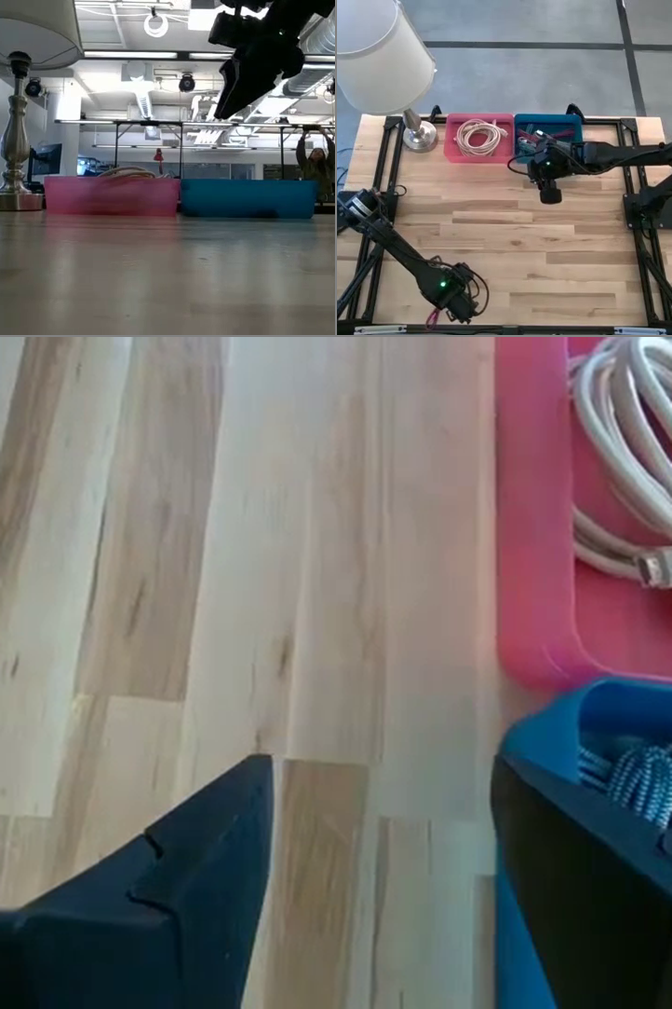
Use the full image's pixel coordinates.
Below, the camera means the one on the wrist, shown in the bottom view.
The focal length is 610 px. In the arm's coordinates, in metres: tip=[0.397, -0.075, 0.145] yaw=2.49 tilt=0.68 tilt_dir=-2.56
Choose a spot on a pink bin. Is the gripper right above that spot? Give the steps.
Pink bin: at (529, 617)
Going straight down, the gripper lands at: (267, 814)
Error right in the picture ≈ 0.109 m
Error up in the picture ≈ 0.084 m
Picture right, in the arm's axes = (cos(yaw), sin(yaw)) = (cos(2.49), sin(2.49)) = (-0.795, 0.606)
Picture up, in the arm's axes = (-sin(yaw), cos(yaw)) = (-0.606, -0.795)
Move = error right · picture right + error up · picture up = 0.109 · (-0.795, 0.606) + 0.084 · (-0.606, -0.795) = (-0.138, -0.001) m
Goal = tip + move = (0.397, -0.075) + (-0.138, -0.001) = (0.259, -0.076) m
Distance to move = √((-0.138)² + (-0.001)²) = 0.138 m
Lined up (within 0.02 m)? 0.138 ≥ 0.02, so no
